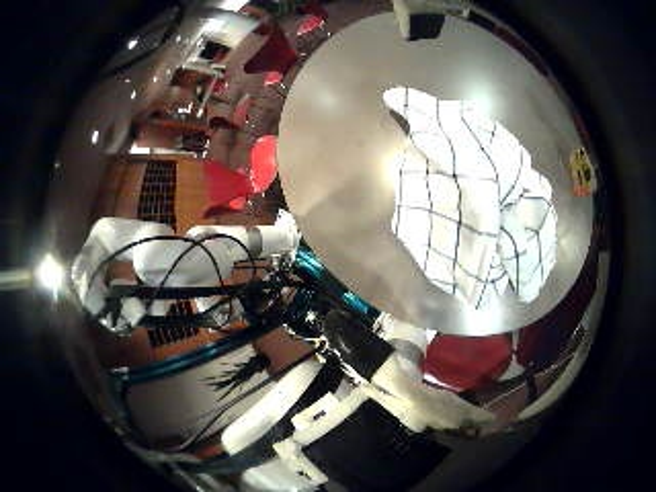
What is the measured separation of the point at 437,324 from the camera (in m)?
0.22

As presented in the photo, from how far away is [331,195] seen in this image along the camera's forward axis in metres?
0.34

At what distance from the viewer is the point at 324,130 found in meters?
0.33

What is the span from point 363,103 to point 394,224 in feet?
0.91

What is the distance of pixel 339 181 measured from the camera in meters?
0.32

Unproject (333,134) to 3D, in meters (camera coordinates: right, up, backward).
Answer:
(0.019, 0.251, -0.319)

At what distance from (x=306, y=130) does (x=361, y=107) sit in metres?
0.16

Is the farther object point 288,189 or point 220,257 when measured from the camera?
point 288,189

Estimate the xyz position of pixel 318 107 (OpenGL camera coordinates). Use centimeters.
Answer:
(-1.7, 35.8, -33.3)

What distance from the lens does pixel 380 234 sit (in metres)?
0.28

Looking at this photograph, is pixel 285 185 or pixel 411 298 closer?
pixel 411 298

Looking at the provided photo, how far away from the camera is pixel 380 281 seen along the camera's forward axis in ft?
0.95

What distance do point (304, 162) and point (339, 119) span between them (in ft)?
0.45

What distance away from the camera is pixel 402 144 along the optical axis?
23.6 centimetres

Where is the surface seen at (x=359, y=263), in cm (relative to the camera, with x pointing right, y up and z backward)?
(7.1, -4.5, -31.3)

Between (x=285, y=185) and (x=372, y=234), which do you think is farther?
(x=285, y=185)

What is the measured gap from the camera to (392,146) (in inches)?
9.73

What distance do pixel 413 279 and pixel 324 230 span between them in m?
0.21

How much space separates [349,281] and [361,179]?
216 millimetres

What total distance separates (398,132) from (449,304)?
0.33 meters

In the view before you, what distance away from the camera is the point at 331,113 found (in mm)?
315
